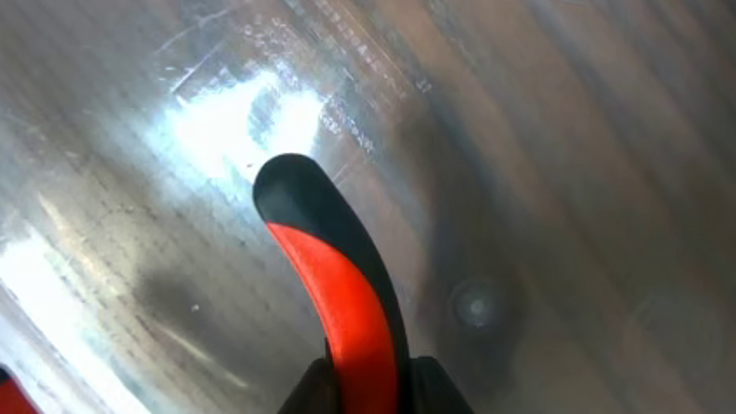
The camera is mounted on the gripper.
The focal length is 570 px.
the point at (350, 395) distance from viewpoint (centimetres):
8
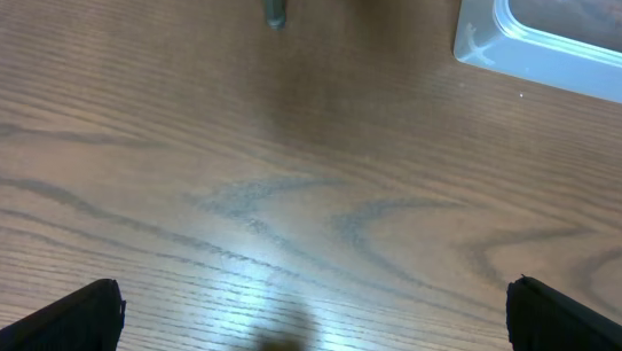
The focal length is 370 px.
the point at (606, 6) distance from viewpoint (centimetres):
31
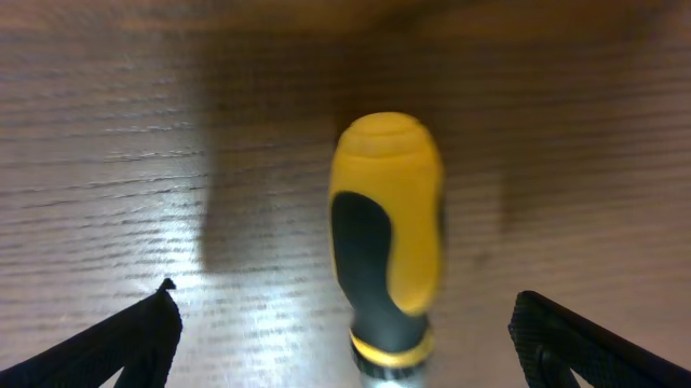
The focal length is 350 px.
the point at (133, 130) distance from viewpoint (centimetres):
10
